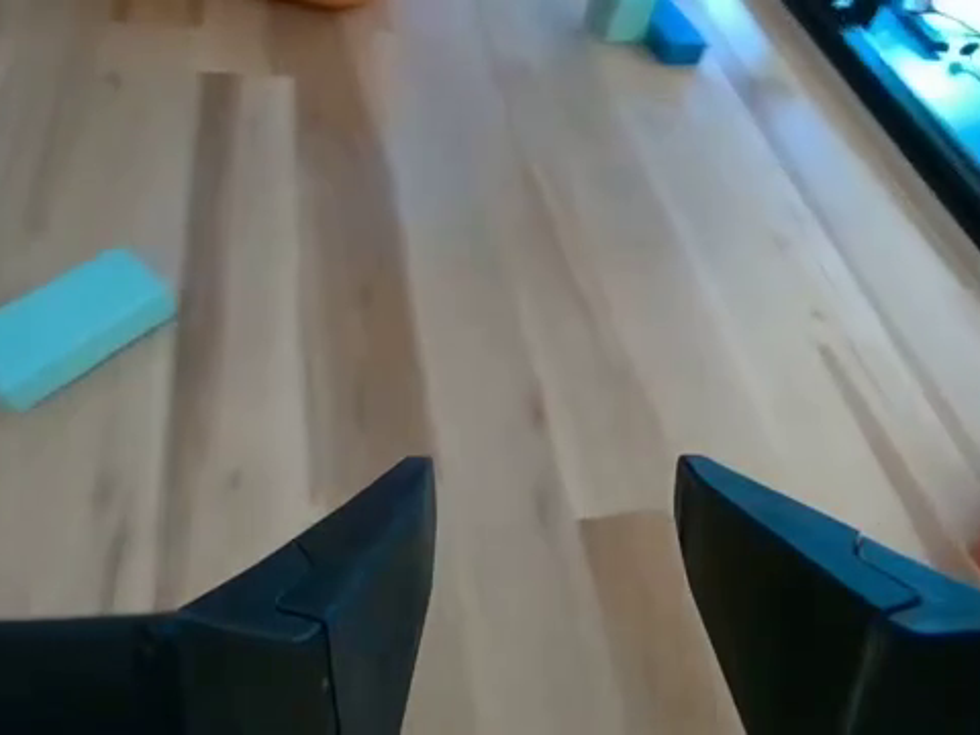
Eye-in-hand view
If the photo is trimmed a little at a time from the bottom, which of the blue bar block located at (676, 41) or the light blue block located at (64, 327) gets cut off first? the light blue block
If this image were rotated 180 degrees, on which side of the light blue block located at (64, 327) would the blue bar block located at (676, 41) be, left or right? left
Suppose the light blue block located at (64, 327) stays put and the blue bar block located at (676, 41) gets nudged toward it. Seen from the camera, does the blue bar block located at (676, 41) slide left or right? left
